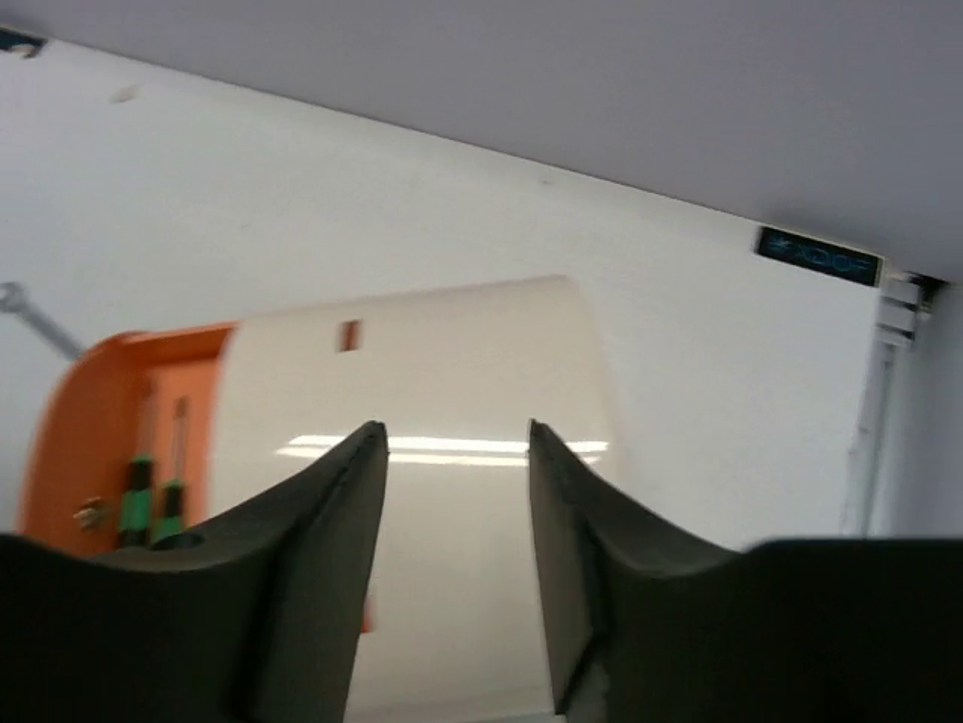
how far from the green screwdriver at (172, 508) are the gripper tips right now I'd put it at 8.6 inches.
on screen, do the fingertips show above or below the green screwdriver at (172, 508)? In the picture, the fingertips are above the green screwdriver at (172, 508).
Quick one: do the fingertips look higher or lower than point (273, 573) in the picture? The fingertips are higher in the picture.
